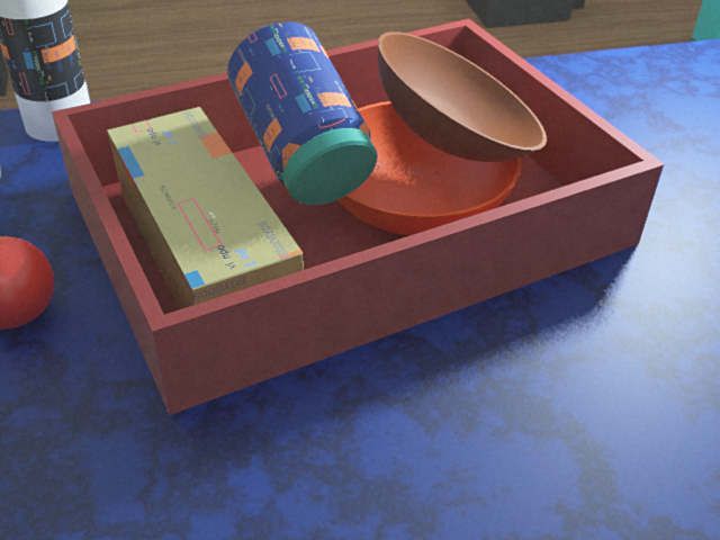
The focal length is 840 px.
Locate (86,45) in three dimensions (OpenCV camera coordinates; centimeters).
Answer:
(-75.0, -61.4, 230.7)

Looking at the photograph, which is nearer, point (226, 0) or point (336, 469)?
point (336, 469)

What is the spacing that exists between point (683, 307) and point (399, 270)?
218mm

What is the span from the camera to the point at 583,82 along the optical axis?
848 millimetres

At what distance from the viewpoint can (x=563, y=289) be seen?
61.9cm

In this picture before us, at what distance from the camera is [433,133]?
59.4cm

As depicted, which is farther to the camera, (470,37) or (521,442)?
(470,37)

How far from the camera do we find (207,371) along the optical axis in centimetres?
51.7

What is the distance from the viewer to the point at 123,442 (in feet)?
1.670

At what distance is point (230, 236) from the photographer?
55.0 cm

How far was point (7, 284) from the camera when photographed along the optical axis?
54.1 centimetres

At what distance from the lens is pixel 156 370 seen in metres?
0.515

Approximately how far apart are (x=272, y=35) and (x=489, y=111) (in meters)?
0.197

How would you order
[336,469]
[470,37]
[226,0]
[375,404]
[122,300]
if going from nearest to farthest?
1. [336,469]
2. [375,404]
3. [122,300]
4. [470,37]
5. [226,0]

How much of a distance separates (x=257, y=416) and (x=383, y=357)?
0.095 m

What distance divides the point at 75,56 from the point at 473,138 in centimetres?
36.3

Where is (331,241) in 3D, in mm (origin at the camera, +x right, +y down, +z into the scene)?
(-22, -22, 649)
